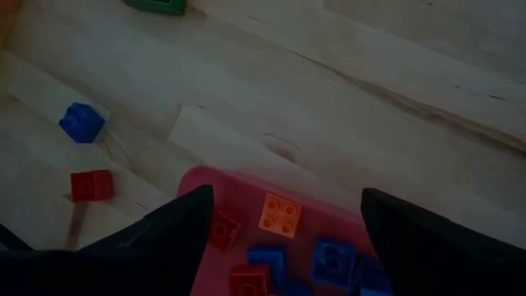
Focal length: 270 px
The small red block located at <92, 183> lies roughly 25.3 centimeters from the fingertips.
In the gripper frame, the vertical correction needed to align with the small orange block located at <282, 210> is 7.3 centimeters down.
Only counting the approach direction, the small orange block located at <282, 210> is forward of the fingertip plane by 10.0 centimeters.
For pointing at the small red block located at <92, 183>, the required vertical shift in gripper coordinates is down.
